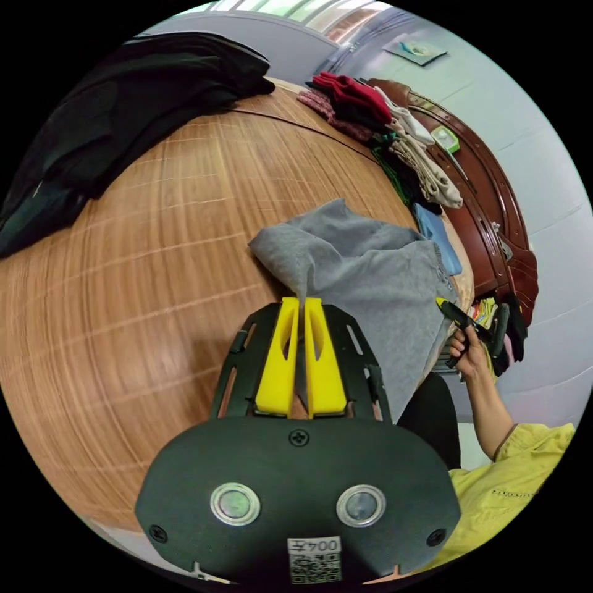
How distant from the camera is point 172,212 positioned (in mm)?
223

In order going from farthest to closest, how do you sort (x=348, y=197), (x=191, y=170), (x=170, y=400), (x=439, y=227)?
1. (x=439, y=227)
2. (x=348, y=197)
3. (x=191, y=170)
4. (x=170, y=400)

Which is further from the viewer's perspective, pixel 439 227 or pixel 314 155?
pixel 439 227

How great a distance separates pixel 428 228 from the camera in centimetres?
73.5

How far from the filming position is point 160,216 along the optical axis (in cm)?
21.2

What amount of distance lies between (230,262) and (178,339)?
131 millimetres

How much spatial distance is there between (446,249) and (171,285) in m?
1.272

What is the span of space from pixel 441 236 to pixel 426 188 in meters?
0.322

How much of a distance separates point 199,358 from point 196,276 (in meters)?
0.107

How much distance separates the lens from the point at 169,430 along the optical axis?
0.141m

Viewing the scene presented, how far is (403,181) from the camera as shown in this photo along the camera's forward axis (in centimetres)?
78.1

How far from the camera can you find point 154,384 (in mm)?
150

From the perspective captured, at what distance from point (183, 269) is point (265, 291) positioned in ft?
0.407

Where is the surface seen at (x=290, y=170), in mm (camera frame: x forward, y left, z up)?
(390, 22, 353)

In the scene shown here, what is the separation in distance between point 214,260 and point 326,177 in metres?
0.450

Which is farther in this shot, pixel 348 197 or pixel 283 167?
pixel 348 197

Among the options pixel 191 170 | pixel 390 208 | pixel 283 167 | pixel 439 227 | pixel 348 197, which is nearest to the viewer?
pixel 191 170

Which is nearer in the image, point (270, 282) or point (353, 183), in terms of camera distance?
point (270, 282)

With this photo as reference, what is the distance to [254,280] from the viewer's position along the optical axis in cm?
25.7

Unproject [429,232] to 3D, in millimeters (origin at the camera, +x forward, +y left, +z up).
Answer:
(734, -700, 371)

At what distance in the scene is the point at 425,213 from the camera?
2.563 feet

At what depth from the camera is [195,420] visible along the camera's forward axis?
6.36 inches

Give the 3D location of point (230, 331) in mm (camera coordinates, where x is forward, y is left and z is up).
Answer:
(215, 88, -38)
